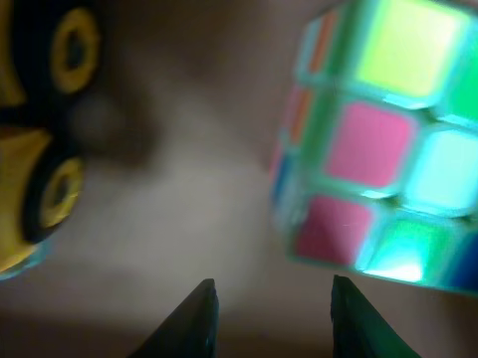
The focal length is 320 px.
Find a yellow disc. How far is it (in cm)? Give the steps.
Position in the image: (60, 198)
Endpoints: (46, 228), (76, 158)
Apparent size = sqrt((76 - 46)^2 + (228 - 158)^2) = 76 px
True size ≈ 2.2 cm
Distance from the camera = focal length * true size / apparent size = 320 * 2.2 / 76 = 9.3 cm
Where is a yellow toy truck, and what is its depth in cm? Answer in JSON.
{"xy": [26, 43], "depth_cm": 7.0}
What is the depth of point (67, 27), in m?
0.079
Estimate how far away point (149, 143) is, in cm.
11.5
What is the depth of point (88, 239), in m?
0.125
